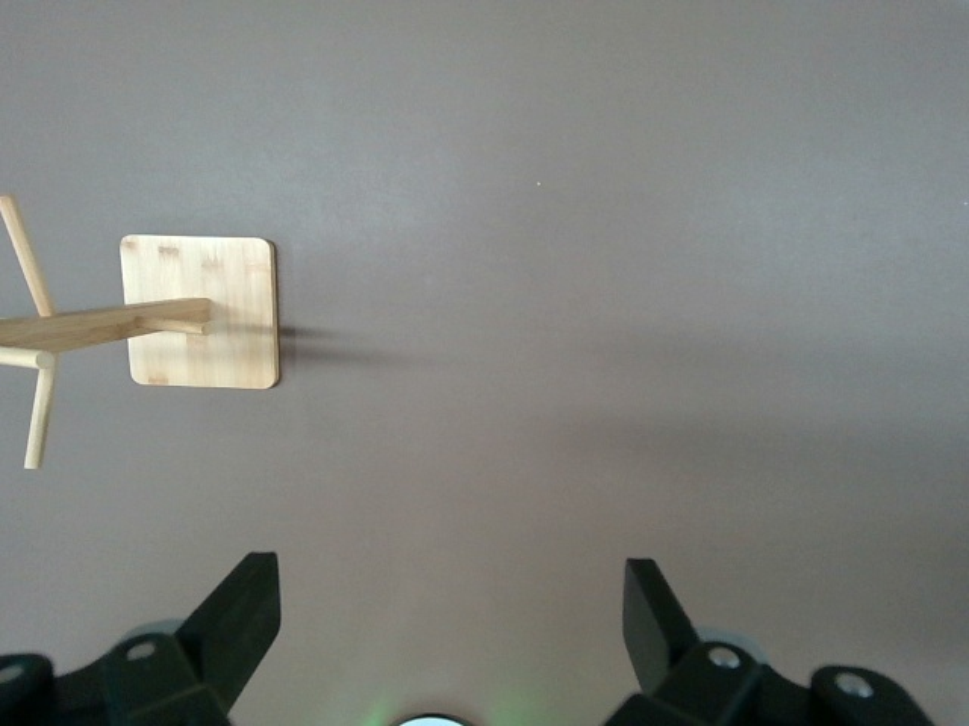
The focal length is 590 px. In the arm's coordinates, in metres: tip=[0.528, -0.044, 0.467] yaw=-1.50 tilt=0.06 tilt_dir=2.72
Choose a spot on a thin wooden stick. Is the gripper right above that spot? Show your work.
Thin wooden stick: at (8, 204)
Going straight down, the gripper lands at: (492, 365)
Error right in the image ≈ -0.313 m
Error up in the image ≈ 0.143 m
Image right, in the arm's axes = (cos(yaw), sin(yaw)) = (cos(-1.50), sin(-1.50)) = (0.071, -0.997)
Image up, in the arm's axes = (-sin(yaw), cos(yaw)) = (0.997, 0.071)
Move = error right * image right + error up * image up = -0.313 * (0.071, -0.997) + 0.143 * (0.997, 0.071) = (0.120, 0.322) m
Target = tip + move = (0.528, -0.044) + (0.120, 0.322) = (0.648, 0.278) m
Distance to move = sqrt(0.120^2 + 0.322^2) = 0.344 m
Lined up (within 0.02 m)? 0.344 >= 0.02, so no
